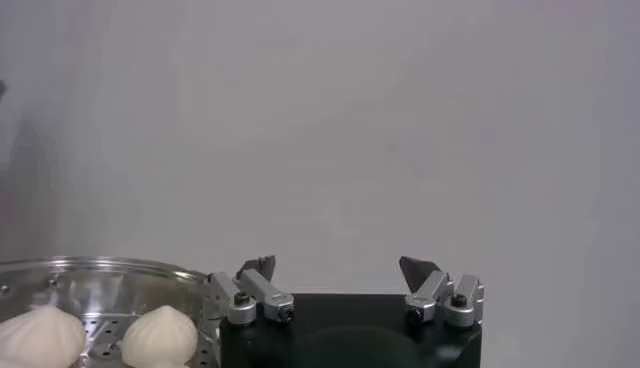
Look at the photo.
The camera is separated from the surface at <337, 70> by 57.6 cm.
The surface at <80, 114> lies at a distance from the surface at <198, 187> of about 47.2 cm.
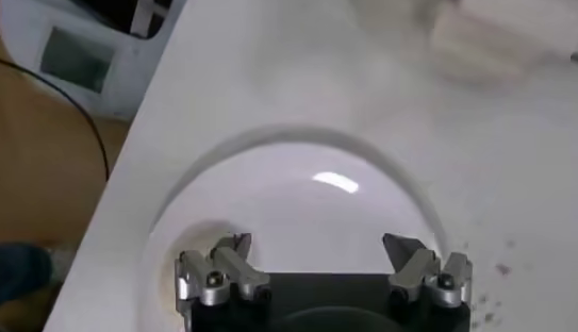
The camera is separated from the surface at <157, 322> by 36.2 cm.
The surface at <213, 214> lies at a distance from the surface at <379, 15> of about 29.8 cm.
